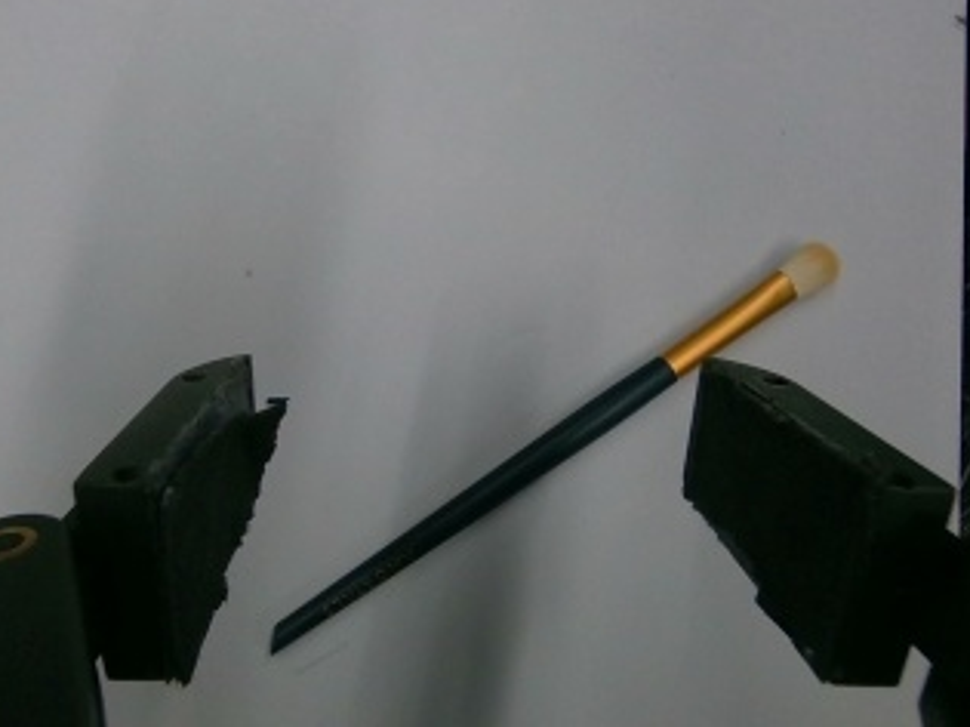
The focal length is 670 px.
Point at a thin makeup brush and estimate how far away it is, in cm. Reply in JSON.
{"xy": [561, 442], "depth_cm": 15.5}
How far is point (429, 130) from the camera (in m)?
0.173
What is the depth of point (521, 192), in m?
0.169
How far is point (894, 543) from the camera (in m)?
0.068
